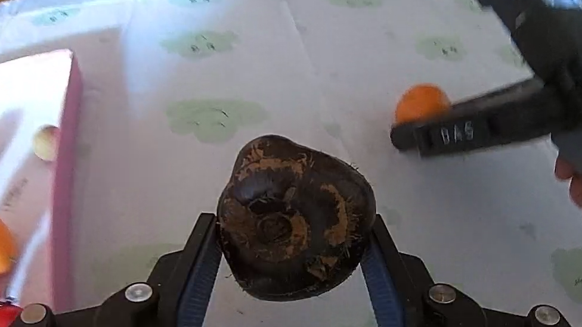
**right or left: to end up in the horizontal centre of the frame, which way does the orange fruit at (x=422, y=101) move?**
left

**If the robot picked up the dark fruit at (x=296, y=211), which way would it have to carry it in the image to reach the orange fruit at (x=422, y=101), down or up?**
up

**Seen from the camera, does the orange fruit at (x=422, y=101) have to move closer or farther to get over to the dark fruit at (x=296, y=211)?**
closer

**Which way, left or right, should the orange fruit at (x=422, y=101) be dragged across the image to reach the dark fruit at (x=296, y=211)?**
left

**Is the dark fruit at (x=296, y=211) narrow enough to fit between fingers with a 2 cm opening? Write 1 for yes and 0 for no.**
0

